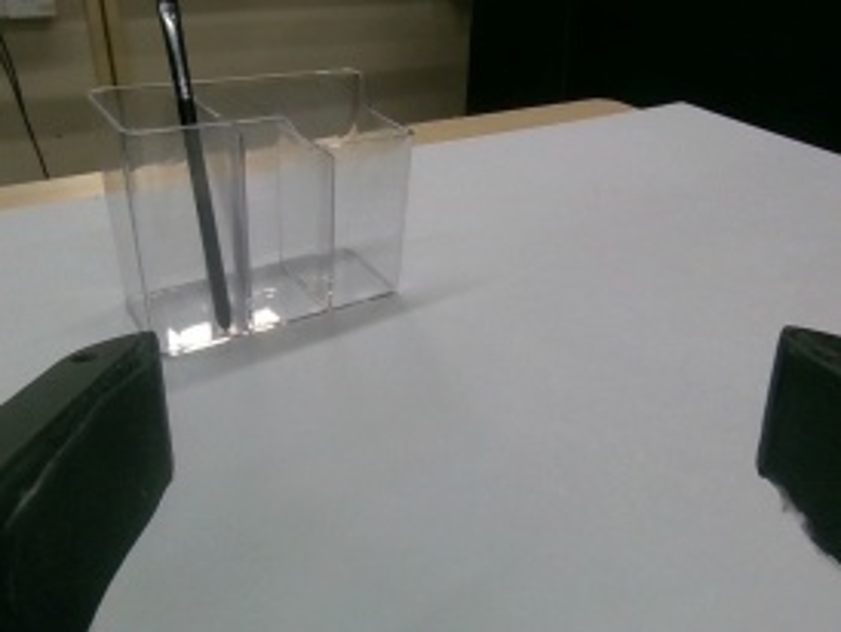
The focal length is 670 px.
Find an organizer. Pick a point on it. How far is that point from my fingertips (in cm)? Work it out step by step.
Where the fingertips would meet: at (457, 360), depth ≈ 11.4 cm
Organizer: at (305, 158), depth ≈ 27.6 cm
Forward = object depth - fingertip depth = 27.6 - 11.4 = 16.2 cm
Right of the fingertips ≈ -4.9 cm
Down from the fingertips ≈ -7.3 cm
Total distance = sqrt(forward^2 + right^2 + down^2) = sqrt(16.2^2 + (-4.9)^2 + (-7.3)^2) = 18.4 cm
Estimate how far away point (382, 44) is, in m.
1.801
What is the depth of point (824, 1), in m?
1.020
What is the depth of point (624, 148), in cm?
57.4
